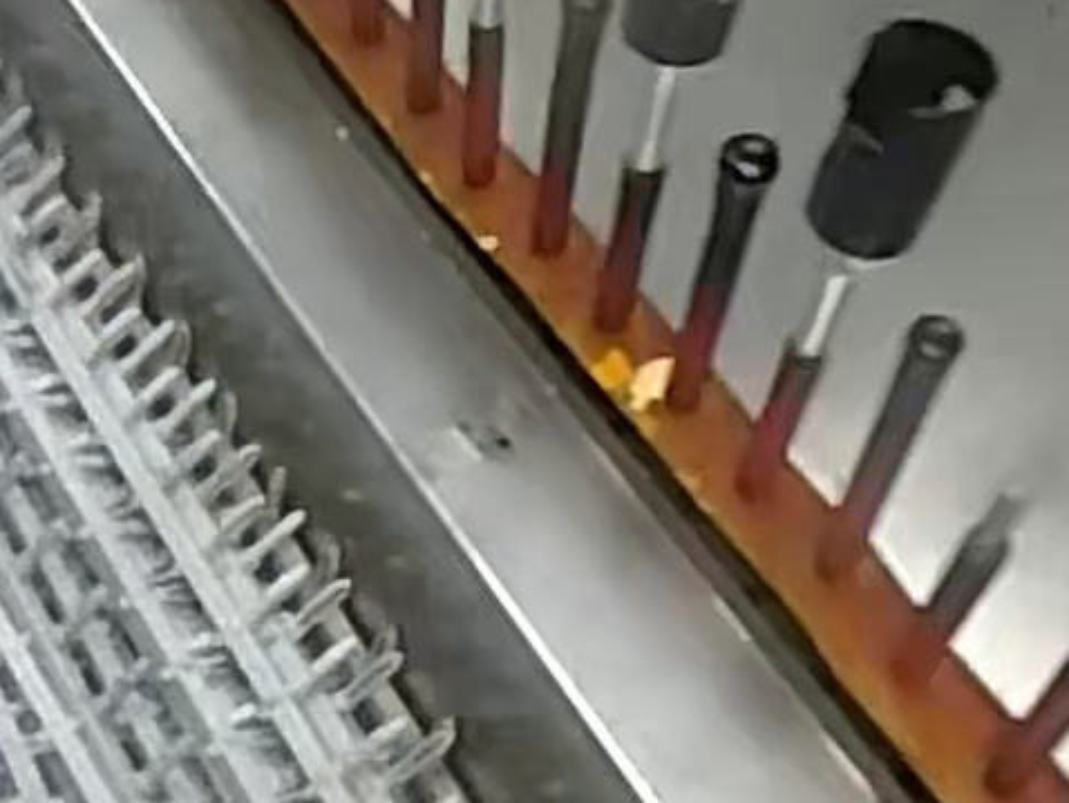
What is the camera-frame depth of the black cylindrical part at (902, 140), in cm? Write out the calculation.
Opposite edges: (953, 26), (835, 253)
Actual size across the line of sight ≈ 8.3 cm
Apparent size = sqrt((953 - 835)^2 + (253 - 26)^2) = 256 px
Focal length ≈ 1770 px
Distance = focal length * actual size / apparent size = 1770 * 8.3 / 256 = 57.4 cm
